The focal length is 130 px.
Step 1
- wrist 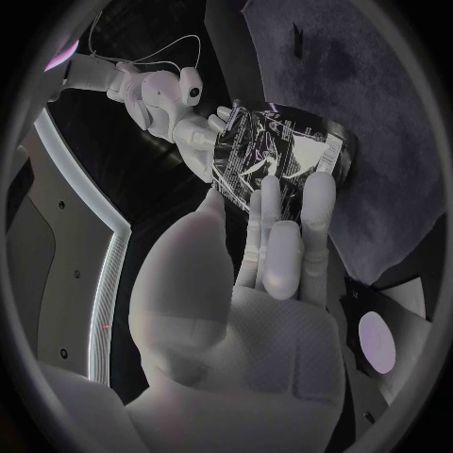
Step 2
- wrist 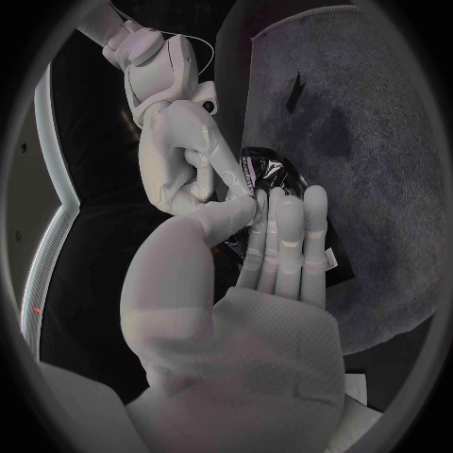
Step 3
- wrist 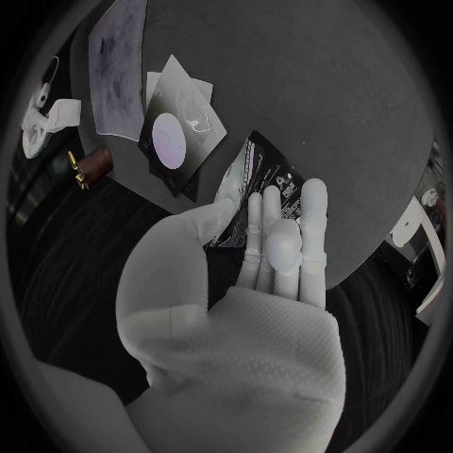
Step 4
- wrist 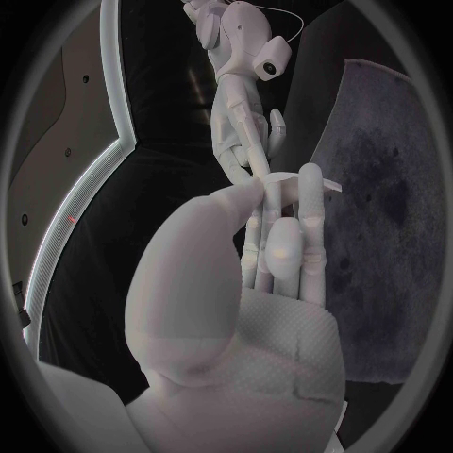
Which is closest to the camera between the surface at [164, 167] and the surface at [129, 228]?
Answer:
The surface at [129, 228] is in front.
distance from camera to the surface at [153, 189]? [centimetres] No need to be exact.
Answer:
The camera is 95 centimetres from the surface at [153, 189].
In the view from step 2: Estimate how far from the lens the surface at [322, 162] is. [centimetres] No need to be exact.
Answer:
9 centimetres or so.
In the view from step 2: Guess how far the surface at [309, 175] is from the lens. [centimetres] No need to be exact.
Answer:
Somewhere near 11 centimetres.
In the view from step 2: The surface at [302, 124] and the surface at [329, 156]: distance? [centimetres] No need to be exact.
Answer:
approx 4 centimetres
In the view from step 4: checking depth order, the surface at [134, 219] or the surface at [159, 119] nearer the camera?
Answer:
The surface at [134, 219] sits closer.
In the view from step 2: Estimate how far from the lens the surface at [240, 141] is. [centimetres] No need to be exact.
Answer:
Its depth is about 26 centimetres.
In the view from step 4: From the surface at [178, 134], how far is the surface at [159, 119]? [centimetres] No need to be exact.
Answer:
Just about 23 centimetres.
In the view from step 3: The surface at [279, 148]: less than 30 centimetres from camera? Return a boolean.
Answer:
True
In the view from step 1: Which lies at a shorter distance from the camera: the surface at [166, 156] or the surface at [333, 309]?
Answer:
the surface at [333, 309]
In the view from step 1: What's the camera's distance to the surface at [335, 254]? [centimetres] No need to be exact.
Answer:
The surface at [335, 254] sits about 17 centimetres away.
